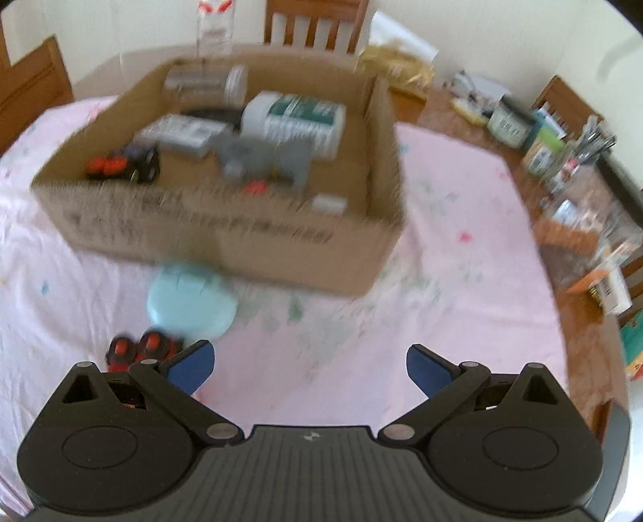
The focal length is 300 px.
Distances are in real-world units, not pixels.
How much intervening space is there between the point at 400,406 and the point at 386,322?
0.058 m

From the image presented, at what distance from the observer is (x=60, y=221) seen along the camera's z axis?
156 millimetres

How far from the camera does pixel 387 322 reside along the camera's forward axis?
7.85 inches

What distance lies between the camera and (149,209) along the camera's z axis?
0.144 m

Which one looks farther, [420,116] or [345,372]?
[420,116]

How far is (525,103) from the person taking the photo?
984 mm

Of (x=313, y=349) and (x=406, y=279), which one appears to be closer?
(x=313, y=349)

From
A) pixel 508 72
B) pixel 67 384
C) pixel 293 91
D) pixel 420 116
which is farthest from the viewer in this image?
pixel 508 72

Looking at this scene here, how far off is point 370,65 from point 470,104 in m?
0.204

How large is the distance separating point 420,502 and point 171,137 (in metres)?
0.289

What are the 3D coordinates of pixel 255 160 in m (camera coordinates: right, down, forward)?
(-0.038, -0.076, 0.186)

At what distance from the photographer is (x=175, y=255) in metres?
0.180

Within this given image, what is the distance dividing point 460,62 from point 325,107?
119.7cm

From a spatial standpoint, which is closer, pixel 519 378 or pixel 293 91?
pixel 519 378

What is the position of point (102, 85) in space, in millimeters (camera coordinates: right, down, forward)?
(-381, -346, 355)

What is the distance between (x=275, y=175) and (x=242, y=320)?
0.100 meters

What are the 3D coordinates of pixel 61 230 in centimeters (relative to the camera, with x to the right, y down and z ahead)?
(-19.3, -3.5, 16.7)

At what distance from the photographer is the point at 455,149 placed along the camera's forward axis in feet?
1.103

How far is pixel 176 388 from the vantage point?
0.072 meters

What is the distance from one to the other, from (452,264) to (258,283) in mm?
160

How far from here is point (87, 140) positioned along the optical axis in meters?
0.175

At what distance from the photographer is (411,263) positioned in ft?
0.747

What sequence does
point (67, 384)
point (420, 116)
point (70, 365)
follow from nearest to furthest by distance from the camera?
point (67, 384)
point (70, 365)
point (420, 116)
